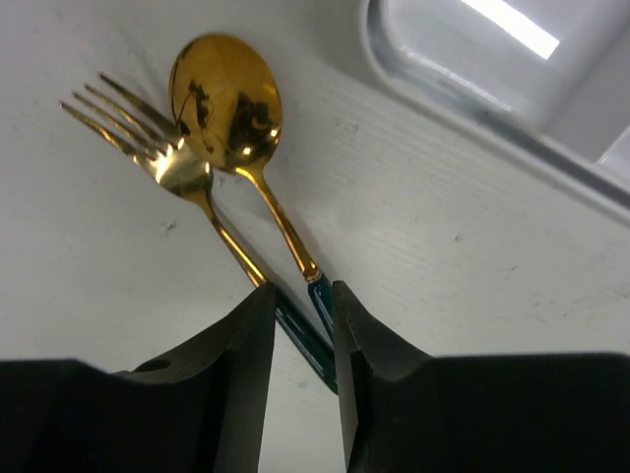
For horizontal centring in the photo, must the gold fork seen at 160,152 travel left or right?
right
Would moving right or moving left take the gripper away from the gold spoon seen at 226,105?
right
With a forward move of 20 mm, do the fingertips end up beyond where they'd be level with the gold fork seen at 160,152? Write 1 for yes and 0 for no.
0
